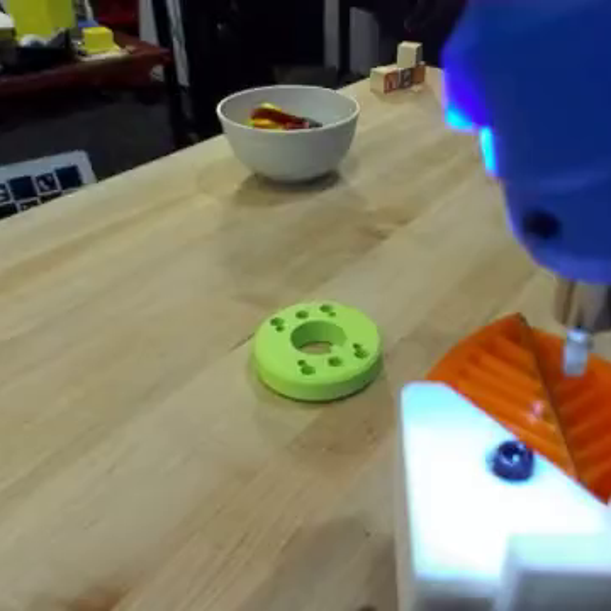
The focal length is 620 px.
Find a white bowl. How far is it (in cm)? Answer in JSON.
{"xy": [287, 155], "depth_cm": 62.1}
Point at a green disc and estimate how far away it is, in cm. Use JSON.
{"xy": [318, 338], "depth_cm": 44.7}
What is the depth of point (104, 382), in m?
0.416
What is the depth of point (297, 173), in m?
0.644
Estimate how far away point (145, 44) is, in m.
1.576
